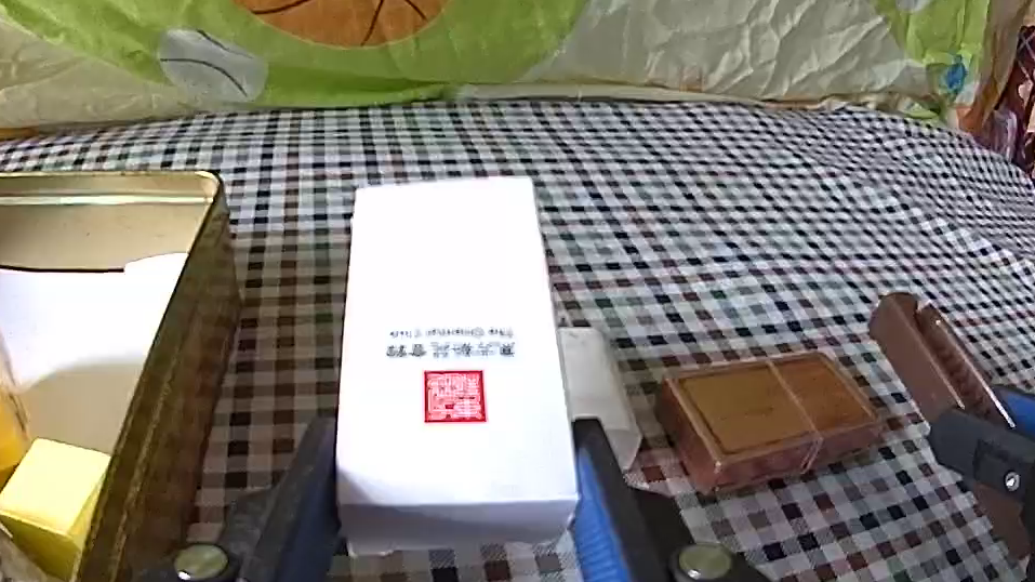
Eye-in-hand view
Can you estimate how wide the white box at (456, 446) actually is?
A) 7 centimetres
B) 4 centimetres
Answer: B
What depth does the camera see the white box at (456, 446) at?
A) 1 centimetre
B) 11 centimetres
C) 5 centimetres
D) 3 centimetres
Answer: B
